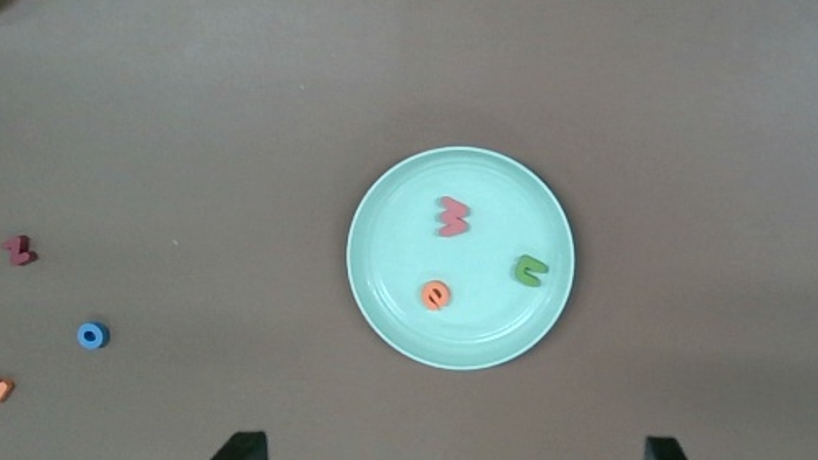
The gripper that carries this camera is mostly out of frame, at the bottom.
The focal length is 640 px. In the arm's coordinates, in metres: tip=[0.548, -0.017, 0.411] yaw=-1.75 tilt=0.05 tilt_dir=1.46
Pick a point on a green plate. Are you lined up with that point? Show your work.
Green plate: pixel (393, 266)
Spot straight below the gripper: (509, 231)
Offset right in the image ≈ -0.105 m
Offset up in the image ≈ -0.031 m
Image right, in the arm's axes = (cos(yaw), sin(yaw)) = (cos(-1.75), sin(-1.75)) = (-0.178, -0.984)
Image up, in the arm's axes = (-sin(yaw), cos(yaw)) = (0.984, -0.178)
Move = offset right * image right + offset up * image up = -0.105 * (-0.178, -0.984) + (-0.031) * (0.984, -0.178) = (-0.012, 0.109) m
Target = tip + move = (0.548, -0.017) + (-0.012, 0.109) = (0.536, 0.092) m
Distance to move = sqrt((-0.012)^2 + 0.109^2) = 0.110 m
Lined up (within 0.02 m)? 0.110 >= 0.02, so no
